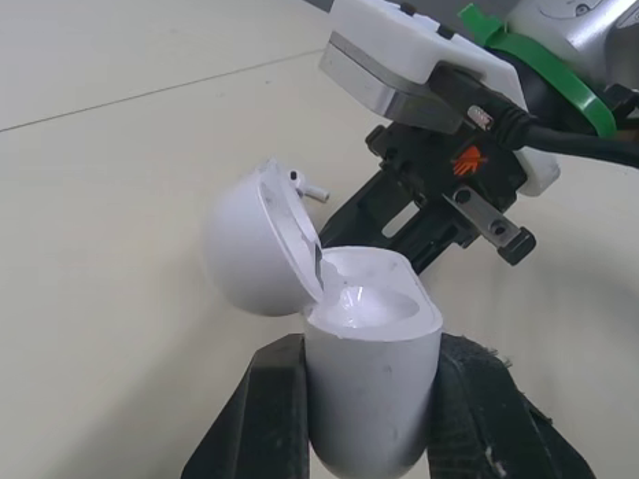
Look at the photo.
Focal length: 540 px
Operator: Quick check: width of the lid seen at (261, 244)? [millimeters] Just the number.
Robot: 18
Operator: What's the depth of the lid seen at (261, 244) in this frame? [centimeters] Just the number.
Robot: 7.8
